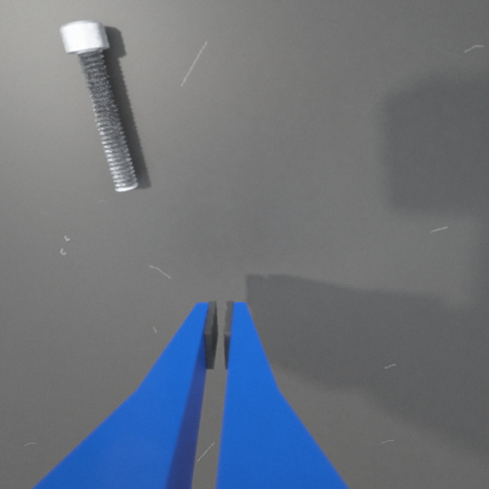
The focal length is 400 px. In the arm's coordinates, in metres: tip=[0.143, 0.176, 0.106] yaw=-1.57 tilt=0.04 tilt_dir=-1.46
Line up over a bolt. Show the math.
Bolt: pixel (88, 51)
Going straight down, the gripper lands at: (224, 272)
Gap right in the picture ≈ -0.037 m
Gap up in the picture ≈ 0.078 m
Picture right, in the arm's axes = (cos(yaw), sin(yaw)) = (cos(-1.57), sin(-1.57)) = (0.001, -1.000)
Picture up, in the arm's axes = (-sin(yaw), cos(yaw)) = (1.000, 0.001)
Move = gap right * picture right + gap up * picture up = -0.037 * (0.001, -1.000) + 0.078 * (1.000, 0.001) = (0.078, 0.037) m
Goal = tip + move = (0.143, 0.176) + (0.078, 0.037) = (0.221, 0.213) m
Distance to move = sqrt(0.078^2 + 0.037^2) = 0.086 m
Lined up already (within 0.02 m)? 0.086 >= 0.02, so no
